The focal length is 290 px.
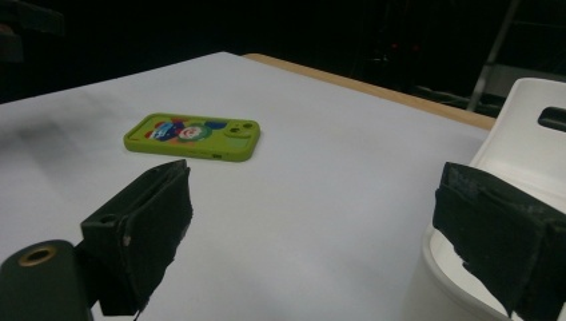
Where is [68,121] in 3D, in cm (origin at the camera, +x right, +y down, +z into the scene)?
(-29.0, -5.2, 39.0)

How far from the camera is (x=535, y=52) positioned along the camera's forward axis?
142.3cm

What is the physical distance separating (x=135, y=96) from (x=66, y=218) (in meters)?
0.266

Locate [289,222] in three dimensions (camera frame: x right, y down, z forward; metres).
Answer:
(0.006, 0.053, 0.246)

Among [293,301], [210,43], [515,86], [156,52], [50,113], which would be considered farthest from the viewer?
[210,43]

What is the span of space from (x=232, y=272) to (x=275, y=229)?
5.0 cm

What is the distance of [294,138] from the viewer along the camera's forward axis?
35.8 centimetres

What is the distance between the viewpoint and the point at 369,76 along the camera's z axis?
69.48 inches

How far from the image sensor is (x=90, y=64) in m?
0.966

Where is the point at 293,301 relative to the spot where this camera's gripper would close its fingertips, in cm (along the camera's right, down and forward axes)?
(-0.2, 8.6, 7.6)

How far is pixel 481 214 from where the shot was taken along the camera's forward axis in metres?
0.074

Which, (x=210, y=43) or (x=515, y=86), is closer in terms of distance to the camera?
(x=515, y=86)

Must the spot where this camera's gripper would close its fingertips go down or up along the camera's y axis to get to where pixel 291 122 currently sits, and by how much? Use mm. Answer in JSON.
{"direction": "up", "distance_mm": 57}

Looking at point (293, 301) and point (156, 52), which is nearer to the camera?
point (293, 301)

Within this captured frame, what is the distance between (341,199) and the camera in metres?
0.269

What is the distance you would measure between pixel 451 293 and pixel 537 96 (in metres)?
0.269

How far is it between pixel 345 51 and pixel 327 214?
147.6 centimetres

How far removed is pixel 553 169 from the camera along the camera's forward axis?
279mm

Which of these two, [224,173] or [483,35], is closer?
[224,173]

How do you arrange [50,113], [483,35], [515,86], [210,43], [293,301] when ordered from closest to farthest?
[293,301]
[515,86]
[50,113]
[210,43]
[483,35]

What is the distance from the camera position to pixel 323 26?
1518 millimetres

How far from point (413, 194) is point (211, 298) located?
199 mm

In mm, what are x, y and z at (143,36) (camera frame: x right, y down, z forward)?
(-532, -471, 1105)

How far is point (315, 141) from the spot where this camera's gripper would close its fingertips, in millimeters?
246

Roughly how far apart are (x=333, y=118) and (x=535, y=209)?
13.63 inches

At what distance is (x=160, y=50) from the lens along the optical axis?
117.8 centimetres

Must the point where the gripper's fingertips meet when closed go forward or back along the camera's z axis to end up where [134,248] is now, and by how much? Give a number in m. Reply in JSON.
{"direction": "back", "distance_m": 0.051}
